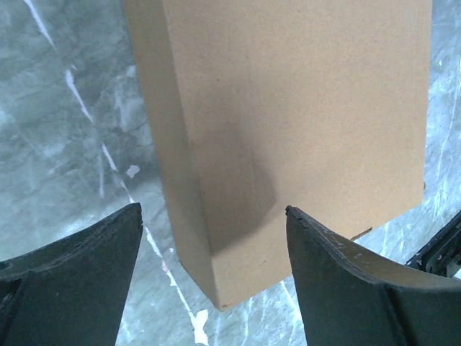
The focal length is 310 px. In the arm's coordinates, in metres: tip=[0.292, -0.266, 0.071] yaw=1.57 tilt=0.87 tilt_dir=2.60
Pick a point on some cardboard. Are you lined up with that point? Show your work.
Cardboard: at (284, 82)
Where the gripper would land if it went straight down: (213, 211)
Error right in the picture ≈ 0.035 m
Error up in the picture ≈ 0.061 m
Picture right, in the arm's axes = (cos(yaw), sin(yaw)) = (cos(1.57), sin(1.57)) = (0.001, 1.000)
Picture up, in the arm's axes = (-sin(yaw), cos(yaw)) = (-1.000, 0.001)
Move = error right * picture right + error up * picture up = 0.035 * (0.001, 1.000) + 0.061 * (-1.000, 0.001) = (-0.061, 0.035) m
New position = tip + move = (0.292, -0.266) + (-0.061, 0.035) = (0.231, -0.231) m
Distance to move = sqrt((-0.061)^2 + 0.035^2) = 0.070 m
Lined up (within 0.02 m)? 0.070 >= 0.02, so no
